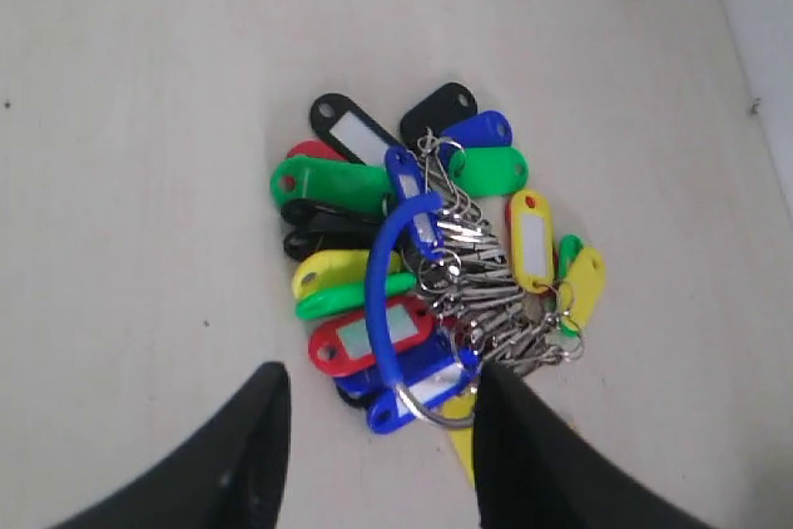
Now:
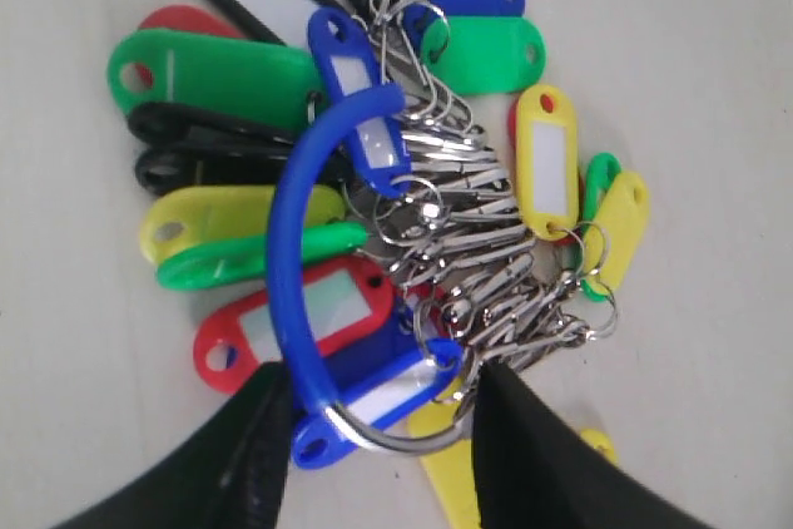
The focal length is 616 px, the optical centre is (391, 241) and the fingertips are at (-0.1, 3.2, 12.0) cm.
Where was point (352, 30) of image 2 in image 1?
[408, 159]
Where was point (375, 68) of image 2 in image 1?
[421, 181]
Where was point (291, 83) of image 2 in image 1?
[373, 188]
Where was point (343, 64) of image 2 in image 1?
[405, 179]
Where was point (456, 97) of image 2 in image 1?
[472, 201]
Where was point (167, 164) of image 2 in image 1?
[302, 238]
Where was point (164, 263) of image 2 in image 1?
[304, 298]
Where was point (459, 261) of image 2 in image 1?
[473, 305]
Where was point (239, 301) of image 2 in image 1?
[337, 322]
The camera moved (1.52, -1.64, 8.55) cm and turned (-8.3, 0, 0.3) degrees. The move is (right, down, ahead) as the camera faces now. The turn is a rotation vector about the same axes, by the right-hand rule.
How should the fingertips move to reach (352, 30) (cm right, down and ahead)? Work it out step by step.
Match in image 1: (408, 159)
Lens distortion: small
Corrected for the turn = (408, 159) rotated by (8.3, 0, -0.3) degrees = (408, 66)
Parallax in x = 408 - 352 = 56 px
Pixels from centre = 408 - 391 = 17 px
Depth = (focal length * move right - pixels from centre * move ahead) / parallax = (616 * 1.52 - 17 * 8.55) / 56 = (936.32 - 145.35) / 56 = 790.97 / 56 = 14.1 cm
Right of the camera = (x - centre x) * depth / focal length = (352 - 391) * 14.1 / 616 = -0.9 cm
Down from the camera = (y - centre y) * depth / focal length = (30 - 241) * 14.1 / 616 = -4.8 cm
From the fingertips = (right, down, depth) - fingertips = (-0.9, -4.8, 14.1) - (-0.1, 3.2, 12.0) = (-0.8, -8.0, 2.1) cm
Between the fingers? no
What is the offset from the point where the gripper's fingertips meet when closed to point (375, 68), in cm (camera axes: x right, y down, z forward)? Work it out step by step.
Match in image 1: (421, 181)
Lens distortion: small
Corrected for the turn = (421, 181) rotated by (8.3, 0, -0.3) degrees = (421, 89)
Parallax in x = 421 - 375 = 46 px
Pixels from centre = 421 - 391 = 30 px
Depth = (focal length * move right - pixels from centre * move ahead) / parallax = (616 * 1.52 - 30 * 8.55) / 46 = (936.32 - 256.5) / 46 = 679.82 / 46 = 14.8 cm
Right of the camera = (x - centre x) * depth / focal length = (375 - 391) * 14.8 / 616 = -0.4 cm
Down from the camera = (y - centre y) * depth / focal length = (68 - 241) * 14.8 / 616 = -4.2 cm
From the fingertips = (right, down, depth) - fingertips = (-0.4, -4.2, 14.8) - (-0.1, 3.2, 12.0) = (-0.3, -7.4, 2.8) cm
Between the fingers? no
